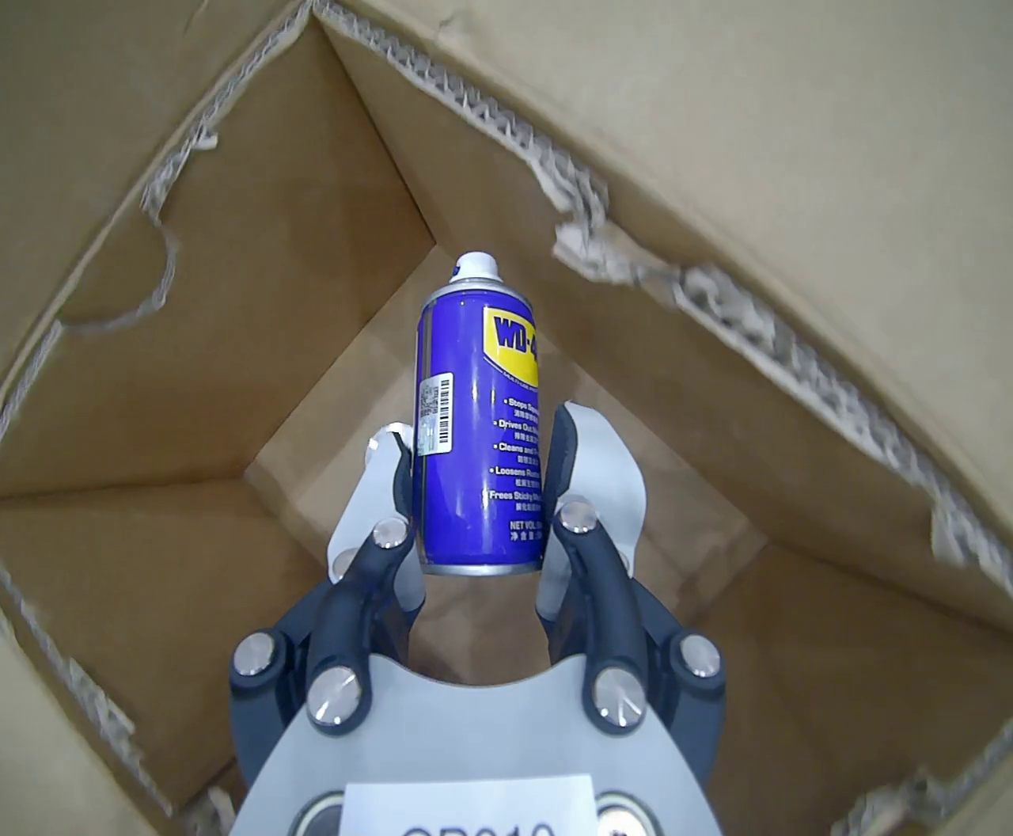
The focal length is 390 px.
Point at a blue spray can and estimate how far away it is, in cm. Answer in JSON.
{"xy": [476, 471], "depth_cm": 10.1}
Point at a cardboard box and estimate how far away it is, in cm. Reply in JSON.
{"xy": [750, 222], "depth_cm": 8.5}
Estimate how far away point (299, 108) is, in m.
0.133
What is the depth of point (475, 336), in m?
0.110
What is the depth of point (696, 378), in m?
0.132
